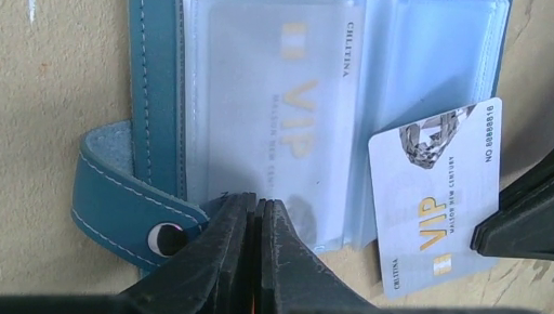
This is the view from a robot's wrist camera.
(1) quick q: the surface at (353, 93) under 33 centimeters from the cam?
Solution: Yes
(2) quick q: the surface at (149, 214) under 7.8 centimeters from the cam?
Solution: No
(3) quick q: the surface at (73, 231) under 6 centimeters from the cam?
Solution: No
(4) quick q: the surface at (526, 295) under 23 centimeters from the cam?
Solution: No
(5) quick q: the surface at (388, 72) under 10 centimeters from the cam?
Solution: No
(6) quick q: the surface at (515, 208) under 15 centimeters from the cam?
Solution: No
